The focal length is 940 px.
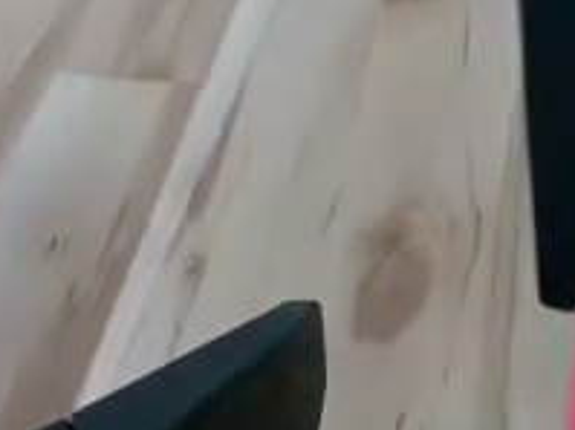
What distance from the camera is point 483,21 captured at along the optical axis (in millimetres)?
277

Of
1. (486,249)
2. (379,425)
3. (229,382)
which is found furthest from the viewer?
(486,249)

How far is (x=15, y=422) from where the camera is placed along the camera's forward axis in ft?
0.760

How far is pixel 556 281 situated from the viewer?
0.078 m

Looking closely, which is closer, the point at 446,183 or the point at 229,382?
the point at 229,382

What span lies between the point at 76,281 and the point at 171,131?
1.95 inches

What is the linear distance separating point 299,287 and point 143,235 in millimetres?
44

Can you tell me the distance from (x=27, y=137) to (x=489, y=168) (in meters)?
0.127

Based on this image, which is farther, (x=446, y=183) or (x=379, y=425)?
(x=446, y=183)

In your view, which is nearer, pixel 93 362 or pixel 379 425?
pixel 379 425

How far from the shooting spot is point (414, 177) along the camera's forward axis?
0.816ft

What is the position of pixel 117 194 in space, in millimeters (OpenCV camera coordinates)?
(-42, -5, 264)

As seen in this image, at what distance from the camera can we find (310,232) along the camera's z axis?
0.805 ft

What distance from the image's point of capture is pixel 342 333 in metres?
0.227

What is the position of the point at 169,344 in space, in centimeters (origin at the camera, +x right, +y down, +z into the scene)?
(-2.6, 3.0, 23.5)

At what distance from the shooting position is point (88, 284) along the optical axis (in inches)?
9.81

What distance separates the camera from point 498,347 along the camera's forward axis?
216 millimetres

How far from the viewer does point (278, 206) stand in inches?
9.93

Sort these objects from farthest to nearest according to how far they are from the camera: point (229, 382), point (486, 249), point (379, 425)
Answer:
point (486, 249) → point (379, 425) → point (229, 382)

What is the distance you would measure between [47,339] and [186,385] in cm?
16.1

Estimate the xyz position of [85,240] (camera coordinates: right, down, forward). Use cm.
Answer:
(-4.8, 0.6, 25.7)

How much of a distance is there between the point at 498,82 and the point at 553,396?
0.098 m
